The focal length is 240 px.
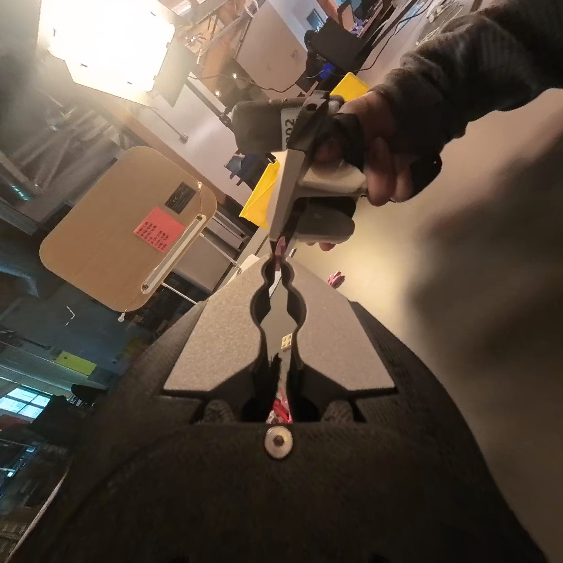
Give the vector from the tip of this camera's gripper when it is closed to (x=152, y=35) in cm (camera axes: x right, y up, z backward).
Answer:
(-36.1, 67.6, -51.0)

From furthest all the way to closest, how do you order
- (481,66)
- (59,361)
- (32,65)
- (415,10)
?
(59,361) > (32,65) > (415,10) > (481,66)

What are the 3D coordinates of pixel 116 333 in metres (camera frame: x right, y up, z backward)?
(-2.984, -0.945, -4.265)

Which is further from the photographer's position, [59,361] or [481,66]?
[59,361]

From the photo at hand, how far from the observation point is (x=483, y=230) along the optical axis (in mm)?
175

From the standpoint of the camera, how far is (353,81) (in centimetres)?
44.7

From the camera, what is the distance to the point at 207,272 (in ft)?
13.93

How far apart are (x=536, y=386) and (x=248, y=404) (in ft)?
0.55

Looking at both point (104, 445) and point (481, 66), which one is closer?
point (104, 445)

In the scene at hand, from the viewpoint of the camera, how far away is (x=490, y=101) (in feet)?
0.60

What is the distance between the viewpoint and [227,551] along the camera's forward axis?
0.123 ft

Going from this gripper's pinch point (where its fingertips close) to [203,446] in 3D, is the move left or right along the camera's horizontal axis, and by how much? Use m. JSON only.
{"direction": "left", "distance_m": 0.017}

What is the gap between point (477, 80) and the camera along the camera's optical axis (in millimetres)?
176

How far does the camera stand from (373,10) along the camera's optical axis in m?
3.50

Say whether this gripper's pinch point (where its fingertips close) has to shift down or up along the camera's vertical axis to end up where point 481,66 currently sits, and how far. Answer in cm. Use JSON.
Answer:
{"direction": "up", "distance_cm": 14.1}

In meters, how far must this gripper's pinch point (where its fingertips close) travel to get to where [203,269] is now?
4.30

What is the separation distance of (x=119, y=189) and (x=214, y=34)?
6571 millimetres

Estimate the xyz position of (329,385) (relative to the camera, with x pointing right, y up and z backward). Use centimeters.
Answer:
(1.3, -2.9, -6.6)

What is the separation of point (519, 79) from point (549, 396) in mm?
214

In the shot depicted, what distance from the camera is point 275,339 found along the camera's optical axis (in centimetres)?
30.5

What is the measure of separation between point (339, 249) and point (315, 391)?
10.47 inches

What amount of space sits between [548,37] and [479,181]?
3.50 inches

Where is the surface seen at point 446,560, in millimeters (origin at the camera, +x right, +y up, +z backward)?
(26, -43, -37)

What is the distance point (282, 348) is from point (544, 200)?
24.8cm

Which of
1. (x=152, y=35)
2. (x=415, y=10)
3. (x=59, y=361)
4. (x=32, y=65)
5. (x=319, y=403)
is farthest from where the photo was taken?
(x=59, y=361)

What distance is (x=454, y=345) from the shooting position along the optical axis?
0.14 meters

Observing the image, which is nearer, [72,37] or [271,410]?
[271,410]
